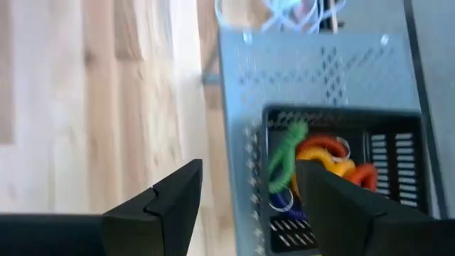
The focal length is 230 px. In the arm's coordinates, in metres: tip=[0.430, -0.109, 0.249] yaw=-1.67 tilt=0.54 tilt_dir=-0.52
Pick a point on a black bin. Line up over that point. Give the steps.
Black bin: pixel (382, 134)
Where the gripper would land: (194, 162)
Offset right in the image ≈ 0.187 m
Offset up in the image ≈ 0.033 m
Image right, in the arm's axes = (cos(yaw), sin(yaw)) = (cos(-1.67), sin(-1.67)) = (-0.099, -0.995)
Image up, in the arm's axes = (-sin(yaw), cos(yaw)) = (0.995, -0.099)
Move = offset right × image right + offset up × image up = 0.187 × (-0.099, -0.995) + 0.033 × (0.995, -0.099) = (0.014, -0.189) m
Goal = tip + move = (0.430, -0.109) + (0.014, -0.189) = (0.444, -0.298) m
Length of the move = √(0.014² + (-0.189)²) = 0.190 m
Lined up to begin with (within 0.02 m)? 0.190 ≥ 0.02, so no
